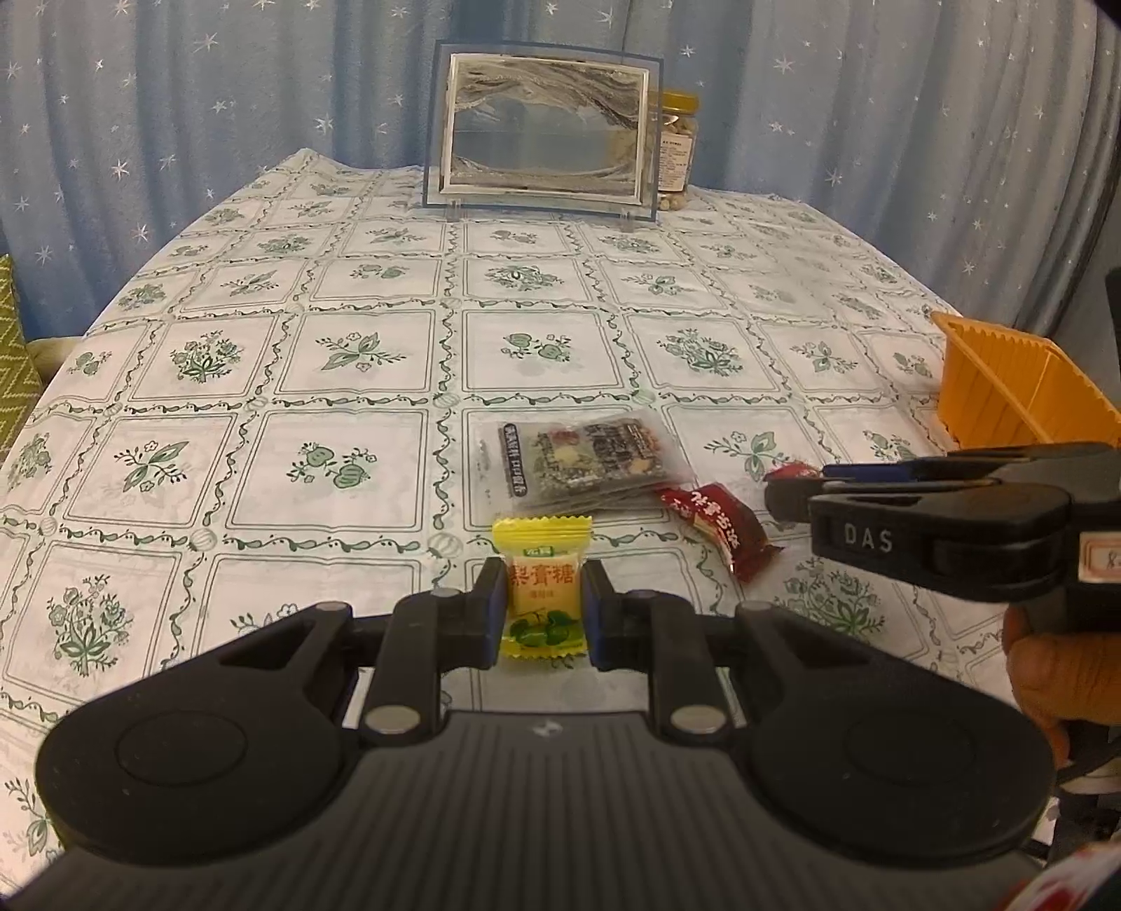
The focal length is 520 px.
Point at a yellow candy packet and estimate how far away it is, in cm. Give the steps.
Location: (543, 551)
Opposite edges: (541, 517), (541, 657)
Size in pixels = 657 - 517 = 140 px
Physical size ≈ 4.2 cm
Depth = focal length · physical size / size in pixels = 520 · 4.2 / 140 = 15.6 cm
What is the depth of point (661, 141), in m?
0.433
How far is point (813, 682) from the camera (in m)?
0.063
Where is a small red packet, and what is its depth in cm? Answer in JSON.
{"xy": [710, 507], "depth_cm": 19.4}
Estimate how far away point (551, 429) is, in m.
0.215
